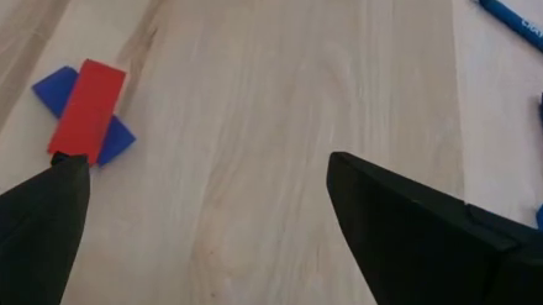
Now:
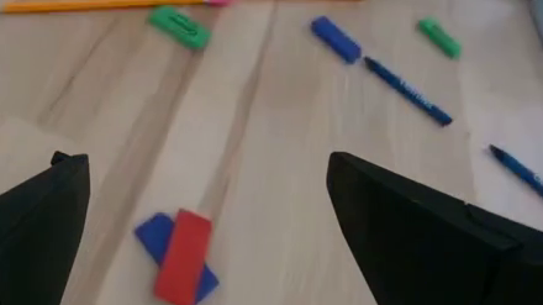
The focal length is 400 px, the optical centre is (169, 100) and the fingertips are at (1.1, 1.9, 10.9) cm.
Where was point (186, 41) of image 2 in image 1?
out of view
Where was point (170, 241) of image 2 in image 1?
[72, 92]
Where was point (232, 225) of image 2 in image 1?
[157, 79]
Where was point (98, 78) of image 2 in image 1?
out of view
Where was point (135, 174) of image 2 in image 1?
[35, 26]
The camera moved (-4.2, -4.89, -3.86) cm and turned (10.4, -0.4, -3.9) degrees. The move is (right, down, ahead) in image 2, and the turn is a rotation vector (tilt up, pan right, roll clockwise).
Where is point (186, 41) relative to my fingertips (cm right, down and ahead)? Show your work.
In image 1: out of view, so can't triangulate
Estimated depth ≈ 30.3 cm
Right of the camera = (x - centre x) × depth / focal length = (186 - 169) × 30.3 / 400 = 1.3 cm
Down from the camera = (y - centre y) × depth / focal length = (41 - 100) × 30.3 / 400 = -4.5 cm
From the fingertips = (right, down, depth) - fingertips = (1.3, -4.5, 30.3) - (1.1, 1.9, 10.9) = (0.2, -6.4, 19.4) cm
If I closed now, would that point be between the fingertips? no
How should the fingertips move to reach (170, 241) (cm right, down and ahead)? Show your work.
In image 1: (72, 92)
Lens distortion: small
Without the rotation = (72, 92) rotated by (-10.4, 0.4, 3.9) degrees = (72, 158)
Disparity in x = 72 - 170 = -98 px
Pixels from centre = 72 - 169 = -97 px
Depth = (focal length × move right - pixels from centre × move ahead) / disparity = (400 × (-4.2) - (-97) × (-3.86)) / (-98) = (-1680 - 374.42) / (-98) = -2054.42 / (-98) = 21.0 cm
Right of the camera = (x - centre x) × depth / focal length = (170 - 169) × 21.0 / 400 = 0.1 cm
Down from the camera = (y - centre y) × depth / focal length = (241 - 100) × 21.0 / 400 = 7.4 cm
From the fingertips = (right, down, depth) - fingertips = (0.1, 7.4, 21.0) - (1.1, 1.9, 10.9) = (-1.0, 5.5, 10.1) cm
If I closed now, would that point be between the fingertips? no
